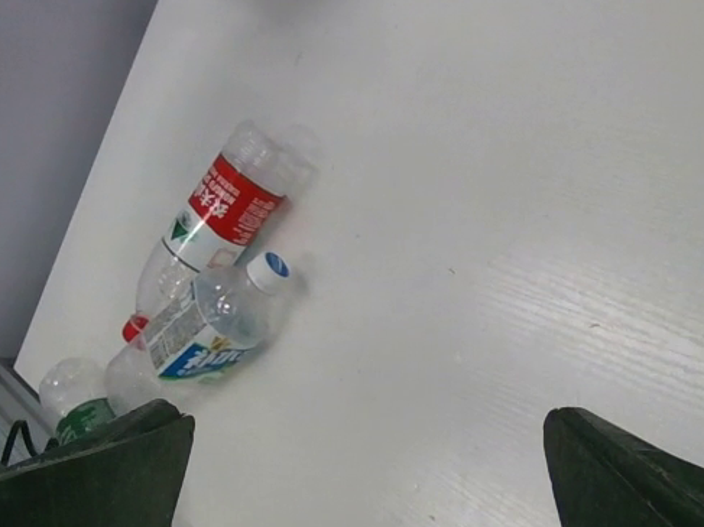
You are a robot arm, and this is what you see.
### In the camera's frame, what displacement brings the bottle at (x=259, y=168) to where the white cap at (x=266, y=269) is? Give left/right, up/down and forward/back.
Right 0 in, down 3 in, back 1 in.

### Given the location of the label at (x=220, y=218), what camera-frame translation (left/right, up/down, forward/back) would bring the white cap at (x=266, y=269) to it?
Left 2 in, up 2 in, forward 1 in.

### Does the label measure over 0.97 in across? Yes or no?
Yes.

